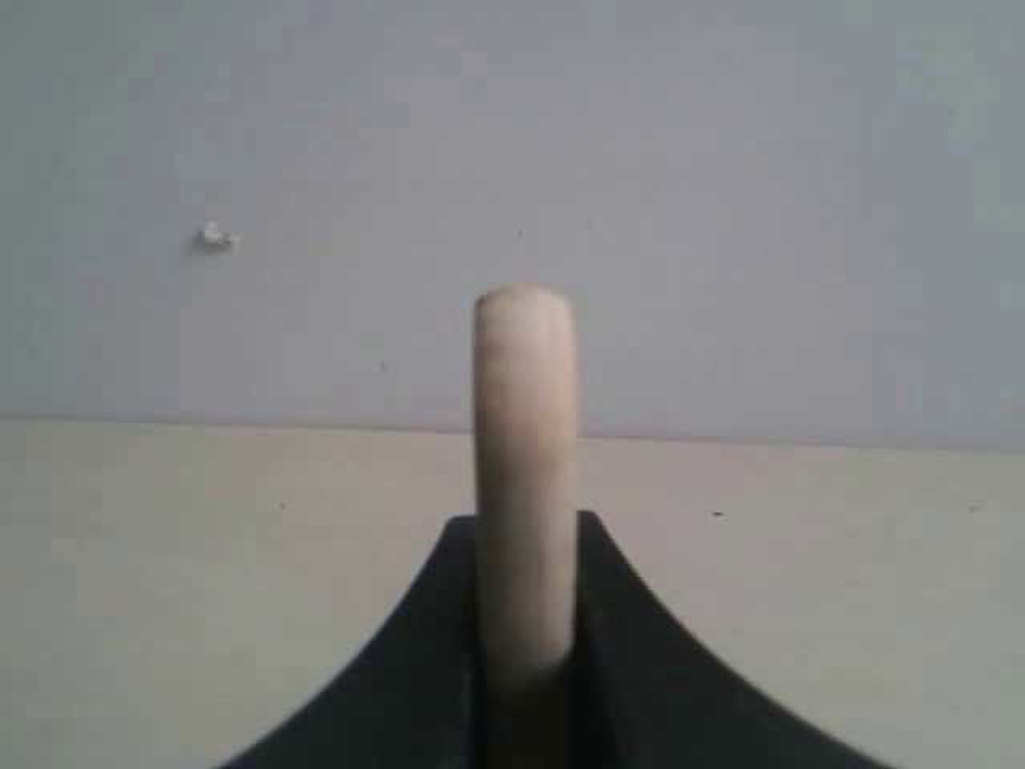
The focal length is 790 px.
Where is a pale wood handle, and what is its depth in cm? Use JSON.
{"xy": [524, 348], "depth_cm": 8.1}
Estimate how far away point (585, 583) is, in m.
0.093
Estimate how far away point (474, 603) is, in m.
0.091
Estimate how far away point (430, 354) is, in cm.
45.0
